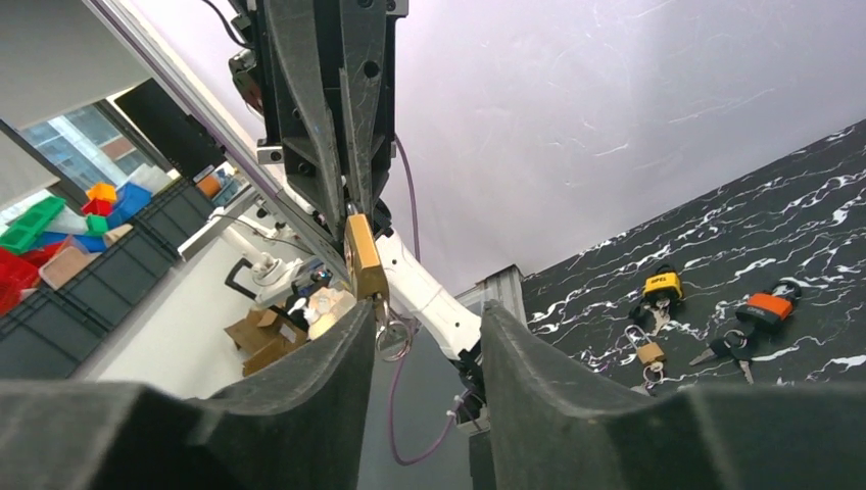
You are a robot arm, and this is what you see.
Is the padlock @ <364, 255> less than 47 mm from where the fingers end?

Yes

